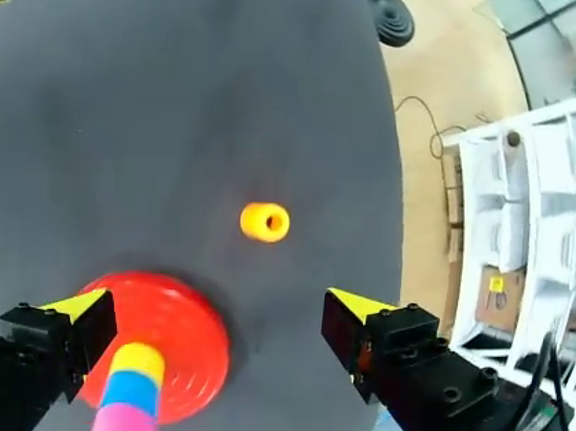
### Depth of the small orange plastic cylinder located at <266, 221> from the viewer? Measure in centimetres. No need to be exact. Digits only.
23

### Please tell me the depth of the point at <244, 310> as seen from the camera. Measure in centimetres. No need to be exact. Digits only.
27

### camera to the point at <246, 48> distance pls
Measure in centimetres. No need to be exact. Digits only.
27

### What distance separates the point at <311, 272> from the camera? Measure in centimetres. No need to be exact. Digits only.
29

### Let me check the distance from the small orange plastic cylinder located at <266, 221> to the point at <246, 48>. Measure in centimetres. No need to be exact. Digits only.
19

